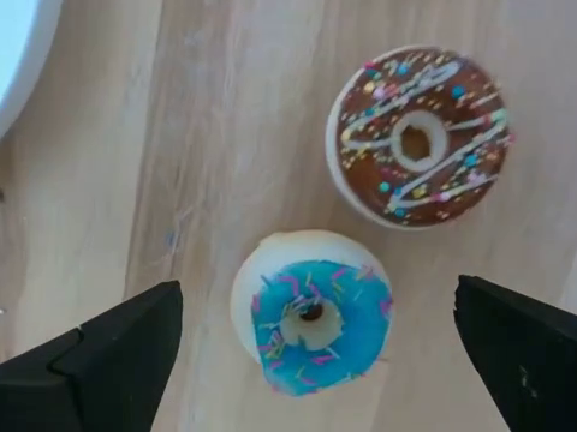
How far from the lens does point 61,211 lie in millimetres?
125

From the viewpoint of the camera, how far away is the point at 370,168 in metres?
0.103

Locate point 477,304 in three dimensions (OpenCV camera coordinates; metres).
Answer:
(0.045, 0.021, 0.094)

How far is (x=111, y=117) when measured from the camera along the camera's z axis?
0.391 feet

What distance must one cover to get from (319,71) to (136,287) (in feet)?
0.301

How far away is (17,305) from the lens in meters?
0.133

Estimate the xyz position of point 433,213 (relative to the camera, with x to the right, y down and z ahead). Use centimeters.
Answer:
(3.9, -0.1, 10.5)

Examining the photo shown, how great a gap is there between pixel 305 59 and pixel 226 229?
0.058 m

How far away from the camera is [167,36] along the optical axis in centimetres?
11.4

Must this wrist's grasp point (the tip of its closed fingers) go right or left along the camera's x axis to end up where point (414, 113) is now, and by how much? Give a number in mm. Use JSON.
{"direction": "right", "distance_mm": 25}

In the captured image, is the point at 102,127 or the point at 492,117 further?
the point at 102,127

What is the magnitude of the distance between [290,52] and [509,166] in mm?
75

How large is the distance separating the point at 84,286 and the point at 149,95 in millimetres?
68

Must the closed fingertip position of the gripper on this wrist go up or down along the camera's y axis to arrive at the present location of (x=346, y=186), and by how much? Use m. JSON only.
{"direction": "up", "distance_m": 0.028}

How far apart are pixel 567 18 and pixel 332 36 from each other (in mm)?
67

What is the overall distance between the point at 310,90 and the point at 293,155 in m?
0.020

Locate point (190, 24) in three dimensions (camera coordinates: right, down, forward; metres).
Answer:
(-0.029, -0.056, 0.113)

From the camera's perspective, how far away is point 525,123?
0.118 m

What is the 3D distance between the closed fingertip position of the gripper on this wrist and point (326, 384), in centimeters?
2.9

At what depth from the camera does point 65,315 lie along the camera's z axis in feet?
0.437

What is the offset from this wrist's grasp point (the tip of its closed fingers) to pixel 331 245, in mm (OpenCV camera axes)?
(5, -11, 6)

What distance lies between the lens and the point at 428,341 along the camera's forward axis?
133 millimetres

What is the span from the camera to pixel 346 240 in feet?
0.388

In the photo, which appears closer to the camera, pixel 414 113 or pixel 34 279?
pixel 414 113
